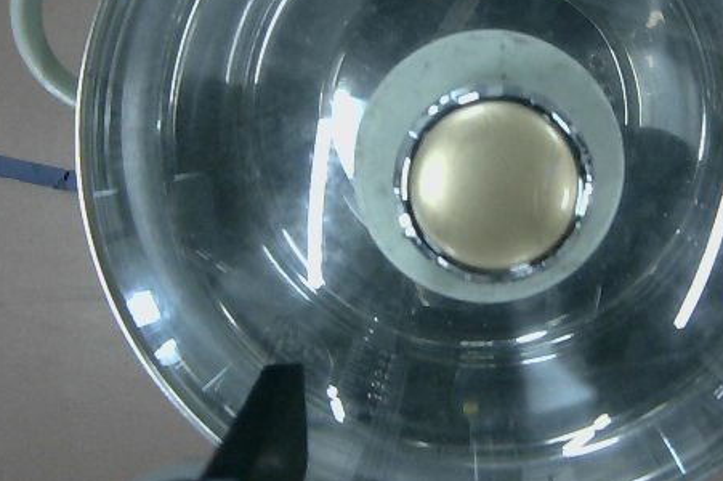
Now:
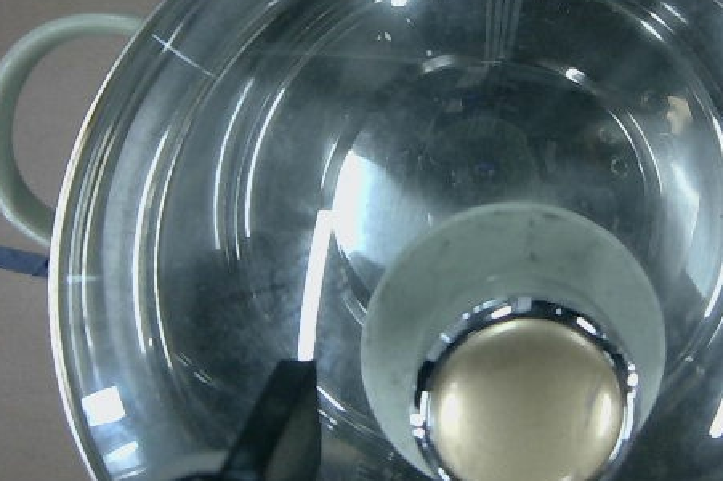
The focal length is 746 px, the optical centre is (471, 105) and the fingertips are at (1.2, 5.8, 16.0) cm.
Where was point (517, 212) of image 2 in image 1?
[489, 37]
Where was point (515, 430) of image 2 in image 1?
[484, 196]
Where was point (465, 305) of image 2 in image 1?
[442, 94]
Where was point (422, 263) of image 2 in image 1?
[406, 83]
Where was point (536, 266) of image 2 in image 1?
[506, 81]
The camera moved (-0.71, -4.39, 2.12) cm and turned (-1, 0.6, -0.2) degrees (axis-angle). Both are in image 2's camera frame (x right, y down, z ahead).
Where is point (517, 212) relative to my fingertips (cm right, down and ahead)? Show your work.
In image 1: (489, 37)
Lens distortion: small
Without the rotation = (489, 37) rotated by (1, -0.6, 0.2) degrees = (481, 24)
Parallax in y = 24 - 212 = -188 px
Pixels from centre = 24 - 105 = -81 px
Depth = (focal length * move down - pixels from centre * move ahead) / parallax = (746 * (-4.39) - (-81) * 2.12) / (-188) = (-3274.94 - (-171.72)) / (-188) = -3103.22 / (-188) = 16.5 cm
Right of the camera = (x - centre x) * depth / focal length = (517 - 471) * 16.5 / 746 = 1.0 cm
Down from the camera = (y - centre y) * depth / focal length = (212 - 105) * 16.5 / 746 = 2.4 cm
Offset = (right, down, depth) - fingertips = (1.0, 2.4, 16.5) - (1.2, 5.8, 16.0) = (-0.2, -3.4, 0.5) cm
Would the fingertips close on that exact spot? no
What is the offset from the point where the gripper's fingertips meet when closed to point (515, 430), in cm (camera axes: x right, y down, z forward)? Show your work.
In image 1: (484, 196)
Lens distortion: small
Without the rotation = (484, 196) rotated by (1, -0.6, 0.2) degrees = (476, 183)
Parallax in y = 183 - 430 = -247 px
Pixels from centre = 183 - 105 = 78 px
Depth = (focal length * move down - pixels from centre * move ahead) / parallax = (746 * (-4.39) - 78 * 2.12) / (-247) = (-3274.94 - 165.36) / (-247) = -3440.3 / (-247) = 13.9 cm
Right of the camera = (x - centre x) * depth / focal length = (515 - 471) * 13.9 / 746 = 0.8 cm
Down from the camera = (y - centre y) * depth / focal length = (430 - 105) * 13.9 / 746 = 6.1 cm
Offset = (right, down, depth) - fingertips = (0.8, 6.1, 13.9) - (1.2, 5.8, 16.0) = (-0.4, 0.3, -2.1) cm
Would the fingertips close on that exact spot? yes
